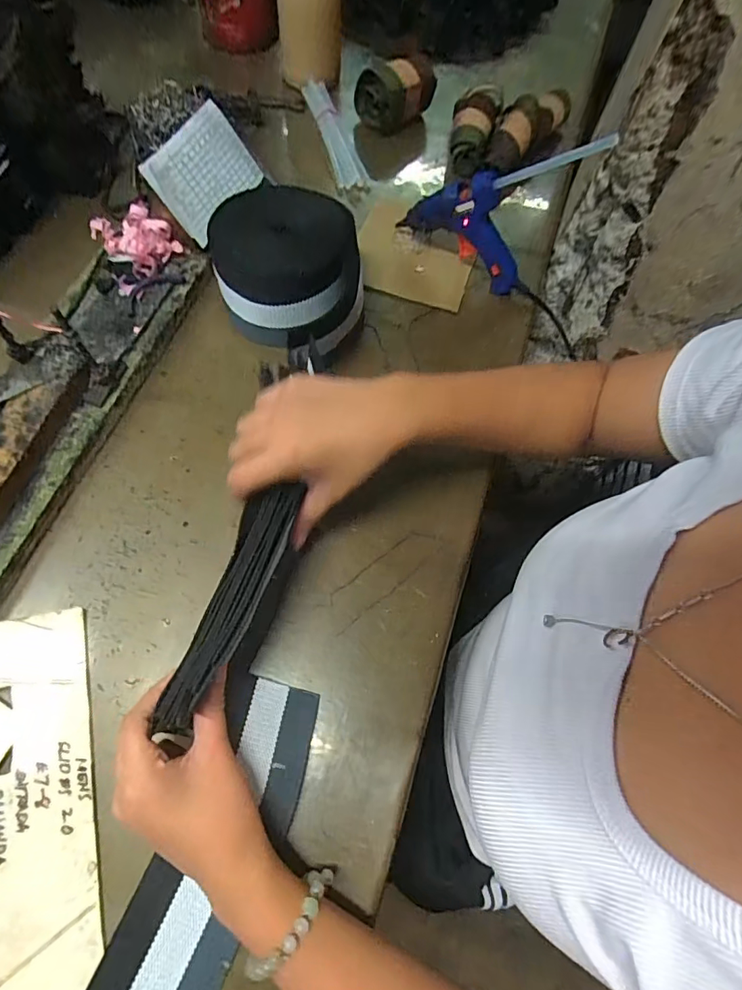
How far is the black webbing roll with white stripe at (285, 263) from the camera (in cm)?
44.9
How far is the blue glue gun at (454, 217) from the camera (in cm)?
47.4
